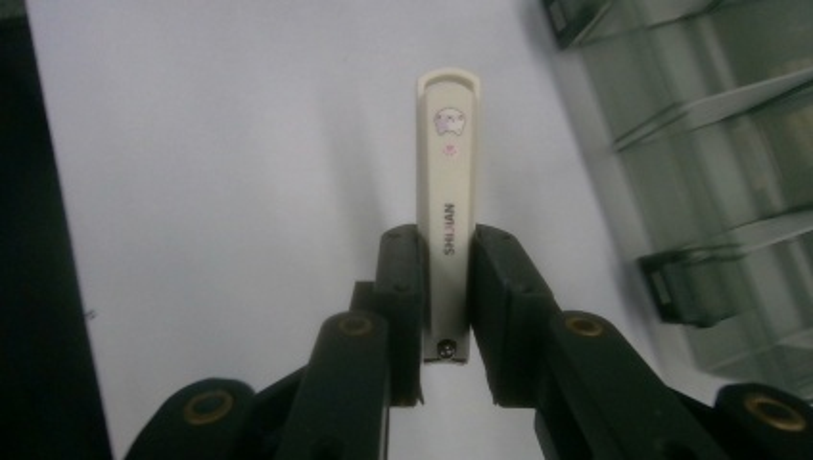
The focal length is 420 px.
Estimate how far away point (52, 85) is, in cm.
16.0
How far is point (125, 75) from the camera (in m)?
0.162
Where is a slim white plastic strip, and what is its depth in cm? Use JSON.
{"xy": [447, 85], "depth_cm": 7.8}
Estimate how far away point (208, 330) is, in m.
0.154
